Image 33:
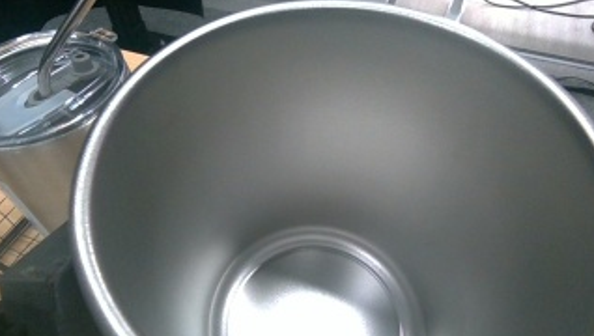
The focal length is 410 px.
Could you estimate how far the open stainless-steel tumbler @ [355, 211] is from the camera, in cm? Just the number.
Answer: 12.3
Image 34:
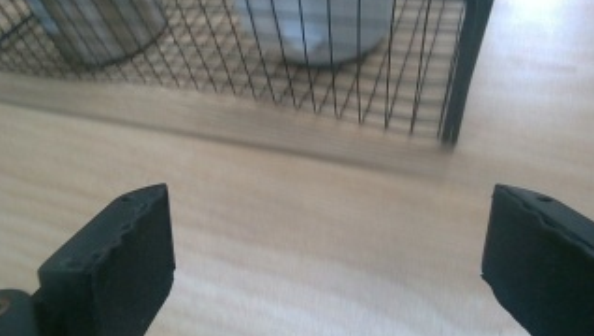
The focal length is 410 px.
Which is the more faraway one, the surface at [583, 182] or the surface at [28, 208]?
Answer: surface at [28, 208]
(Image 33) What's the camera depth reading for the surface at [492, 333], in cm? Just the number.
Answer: 8.5
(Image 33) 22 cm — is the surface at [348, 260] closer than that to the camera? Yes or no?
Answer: Yes
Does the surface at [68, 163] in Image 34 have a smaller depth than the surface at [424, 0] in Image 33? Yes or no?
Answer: Yes
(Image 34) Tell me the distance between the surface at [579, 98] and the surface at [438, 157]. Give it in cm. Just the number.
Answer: 8.3
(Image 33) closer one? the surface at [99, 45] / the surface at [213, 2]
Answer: surface at [99, 45]
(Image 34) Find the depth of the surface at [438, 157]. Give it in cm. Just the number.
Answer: 19.7
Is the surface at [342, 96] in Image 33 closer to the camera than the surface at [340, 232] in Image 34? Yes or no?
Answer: Yes
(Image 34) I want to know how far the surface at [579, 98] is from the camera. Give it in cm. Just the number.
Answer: 20.8
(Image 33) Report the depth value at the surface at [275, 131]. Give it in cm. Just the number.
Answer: 10.4
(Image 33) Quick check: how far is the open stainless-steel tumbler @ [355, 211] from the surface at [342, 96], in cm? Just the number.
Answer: 3.9
